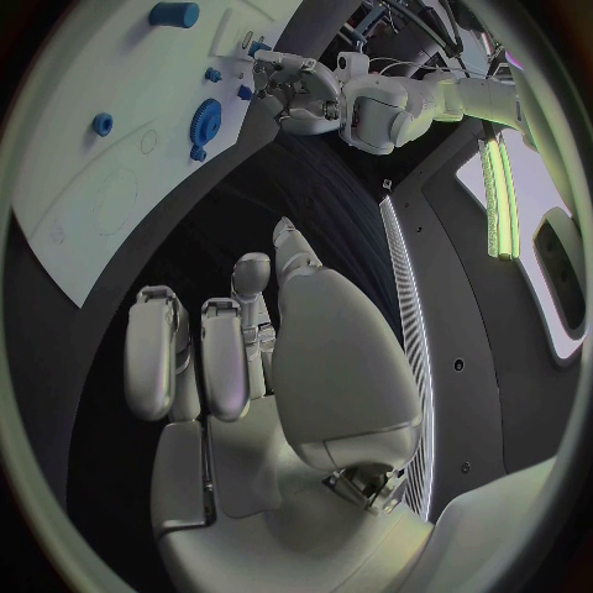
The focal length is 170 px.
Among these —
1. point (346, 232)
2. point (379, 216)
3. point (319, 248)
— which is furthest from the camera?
point (379, 216)

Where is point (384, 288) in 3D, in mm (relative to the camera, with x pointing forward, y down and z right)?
(1430, -58, 877)

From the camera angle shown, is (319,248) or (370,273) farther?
(370,273)

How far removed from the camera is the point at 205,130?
170 millimetres

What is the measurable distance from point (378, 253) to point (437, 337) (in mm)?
901

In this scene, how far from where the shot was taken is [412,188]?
80.39 inches

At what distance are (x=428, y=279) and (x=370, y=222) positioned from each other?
85.1cm

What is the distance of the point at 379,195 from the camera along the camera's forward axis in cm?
258.4

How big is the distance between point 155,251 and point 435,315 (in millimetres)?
1839

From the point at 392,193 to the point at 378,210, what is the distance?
0.504m

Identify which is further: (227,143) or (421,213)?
(421,213)

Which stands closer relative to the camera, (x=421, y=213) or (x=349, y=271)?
(x=349, y=271)

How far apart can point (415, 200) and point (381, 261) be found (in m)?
1.231

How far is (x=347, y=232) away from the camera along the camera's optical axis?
130.6 cm

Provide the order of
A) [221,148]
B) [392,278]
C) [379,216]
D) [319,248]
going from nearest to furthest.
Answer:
[221,148] → [319,248] → [392,278] → [379,216]

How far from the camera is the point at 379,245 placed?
5.732ft

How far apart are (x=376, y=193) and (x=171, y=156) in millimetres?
3242

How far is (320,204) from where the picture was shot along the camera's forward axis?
1.198 m

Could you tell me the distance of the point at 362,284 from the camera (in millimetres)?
1165

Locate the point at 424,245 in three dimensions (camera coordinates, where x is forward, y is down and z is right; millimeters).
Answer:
(1553, -476, 1549)

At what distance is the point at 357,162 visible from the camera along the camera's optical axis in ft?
7.764

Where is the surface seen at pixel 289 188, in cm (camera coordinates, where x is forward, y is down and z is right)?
(102.1, -57.3, -1.4)

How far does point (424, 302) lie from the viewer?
1.332 meters
